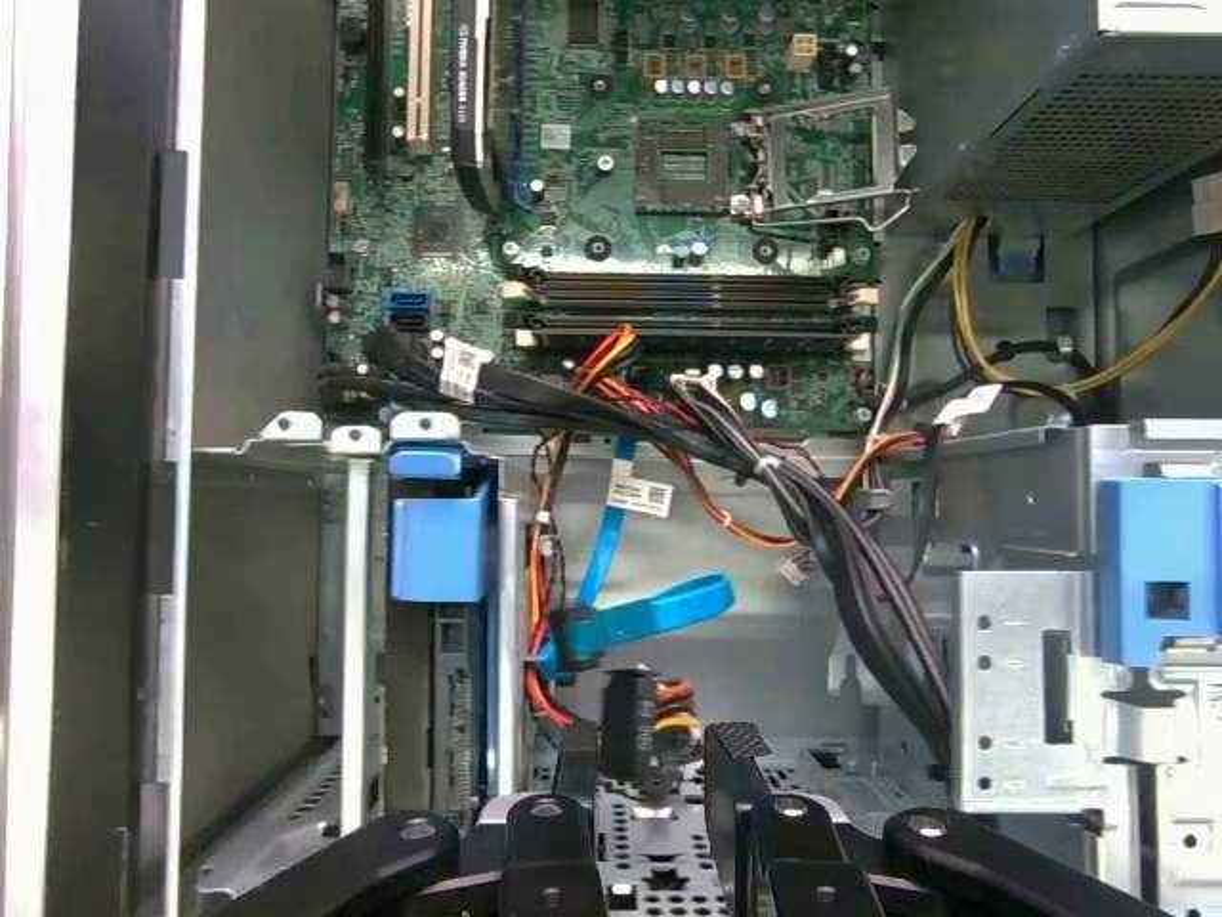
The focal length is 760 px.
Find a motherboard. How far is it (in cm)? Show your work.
Location: (554, 163)
Edges: (333, 217), (869, 217)
Apparent size = 869 - 333 = 536 px
Actual size ≈ 23.4 cm
Distance from the camera = focal length · actual size / apparent size = 760 · 23.4 / 536 = 33.2 cm
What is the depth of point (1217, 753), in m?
0.188
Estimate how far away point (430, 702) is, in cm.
19.5
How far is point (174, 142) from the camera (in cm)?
18.3
